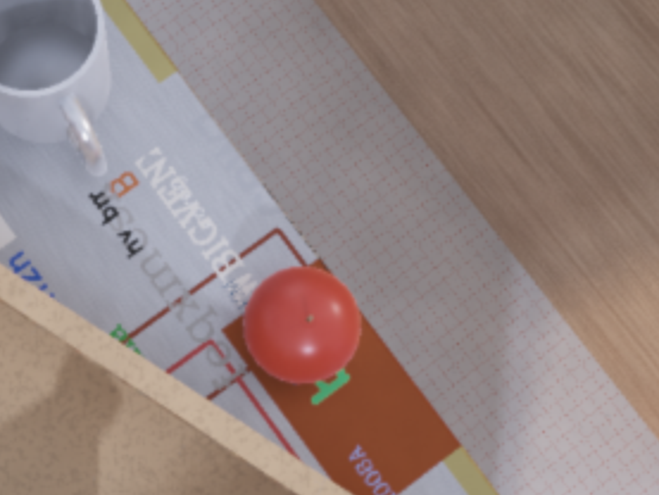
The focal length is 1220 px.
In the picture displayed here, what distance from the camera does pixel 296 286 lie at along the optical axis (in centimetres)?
62.1

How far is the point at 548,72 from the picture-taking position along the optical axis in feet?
3.531

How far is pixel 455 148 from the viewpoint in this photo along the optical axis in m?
1.380

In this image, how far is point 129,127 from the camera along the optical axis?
67.3 centimetres
